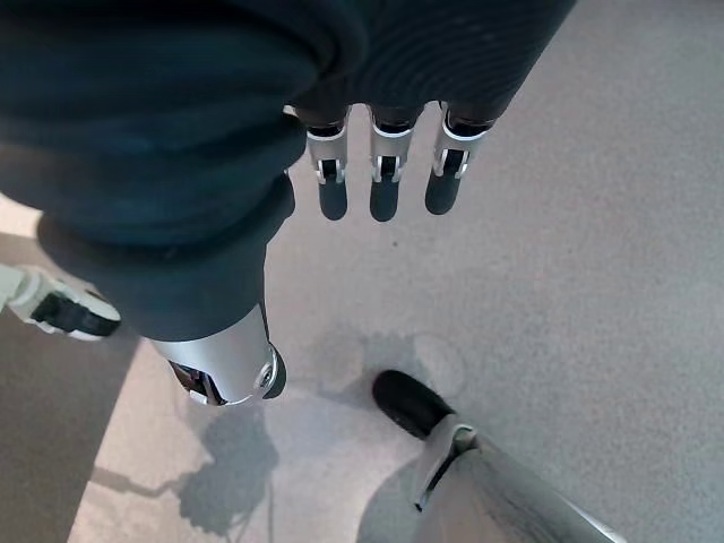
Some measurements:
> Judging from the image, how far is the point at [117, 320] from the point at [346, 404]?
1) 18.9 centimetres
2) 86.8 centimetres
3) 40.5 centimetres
3)
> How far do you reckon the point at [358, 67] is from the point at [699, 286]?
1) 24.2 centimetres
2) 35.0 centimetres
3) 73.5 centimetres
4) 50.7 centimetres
3)
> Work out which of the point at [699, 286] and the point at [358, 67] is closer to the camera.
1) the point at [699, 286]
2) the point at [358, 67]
2)
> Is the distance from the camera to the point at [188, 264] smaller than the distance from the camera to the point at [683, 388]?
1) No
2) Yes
2)
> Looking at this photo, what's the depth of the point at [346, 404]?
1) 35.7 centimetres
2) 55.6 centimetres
2)
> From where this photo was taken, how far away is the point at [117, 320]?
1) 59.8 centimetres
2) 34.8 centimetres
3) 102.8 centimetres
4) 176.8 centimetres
1)
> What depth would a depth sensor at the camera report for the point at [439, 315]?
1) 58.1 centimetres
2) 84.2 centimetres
1)
